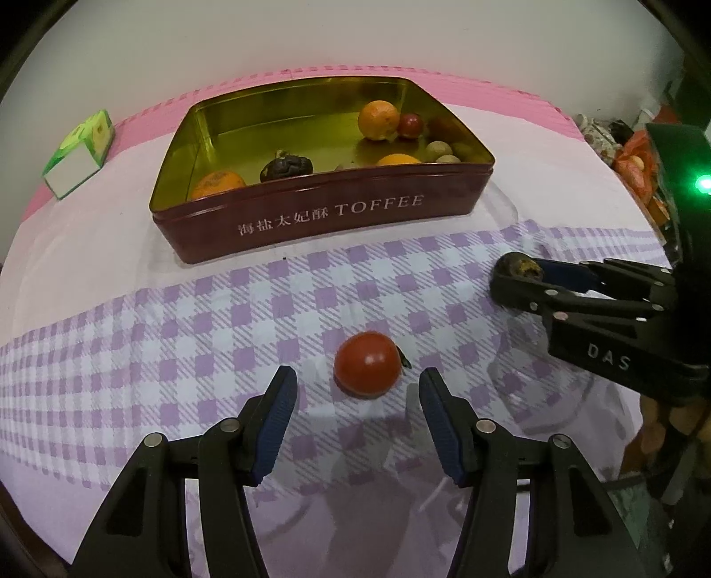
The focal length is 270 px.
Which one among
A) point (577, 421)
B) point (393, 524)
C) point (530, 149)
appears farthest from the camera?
point (530, 149)

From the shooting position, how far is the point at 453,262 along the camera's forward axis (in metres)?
0.177

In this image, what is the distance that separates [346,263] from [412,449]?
115 mm

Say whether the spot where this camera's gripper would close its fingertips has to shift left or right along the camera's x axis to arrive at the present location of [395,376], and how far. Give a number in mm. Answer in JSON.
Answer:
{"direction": "right", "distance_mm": 19}

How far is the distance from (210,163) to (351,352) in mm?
222

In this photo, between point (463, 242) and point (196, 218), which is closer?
point (196, 218)

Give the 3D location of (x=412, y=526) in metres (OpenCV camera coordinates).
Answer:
(0.029, 0.118, 0.105)

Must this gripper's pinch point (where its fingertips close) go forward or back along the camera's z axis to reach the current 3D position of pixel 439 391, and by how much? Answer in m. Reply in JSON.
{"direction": "back", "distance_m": 0.033}

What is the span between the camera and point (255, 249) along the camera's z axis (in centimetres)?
16.9

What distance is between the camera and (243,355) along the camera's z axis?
0.139 meters

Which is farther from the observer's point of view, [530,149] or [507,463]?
[530,149]

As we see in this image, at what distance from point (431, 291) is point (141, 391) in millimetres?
192

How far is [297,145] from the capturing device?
222 mm

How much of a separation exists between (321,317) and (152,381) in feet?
0.370

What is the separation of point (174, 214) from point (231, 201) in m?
0.035

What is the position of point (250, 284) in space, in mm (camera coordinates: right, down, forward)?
(-65, -10, 158)

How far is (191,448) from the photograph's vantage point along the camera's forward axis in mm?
66

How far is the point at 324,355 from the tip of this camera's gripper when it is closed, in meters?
0.022

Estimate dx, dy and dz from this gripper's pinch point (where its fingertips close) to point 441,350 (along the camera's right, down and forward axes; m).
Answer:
(0.049, -0.007, 0.020)

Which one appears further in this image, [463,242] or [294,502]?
[463,242]

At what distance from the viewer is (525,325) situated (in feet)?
0.528

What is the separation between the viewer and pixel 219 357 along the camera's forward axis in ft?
0.449

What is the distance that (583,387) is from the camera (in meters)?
0.139

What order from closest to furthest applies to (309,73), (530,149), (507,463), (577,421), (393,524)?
(507,463)
(393,524)
(577,421)
(530,149)
(309,73)

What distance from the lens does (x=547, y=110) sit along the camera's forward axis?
0.383 meters

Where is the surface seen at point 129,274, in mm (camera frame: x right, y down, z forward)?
(-172, -20, 153)

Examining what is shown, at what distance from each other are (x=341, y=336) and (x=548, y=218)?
232mm
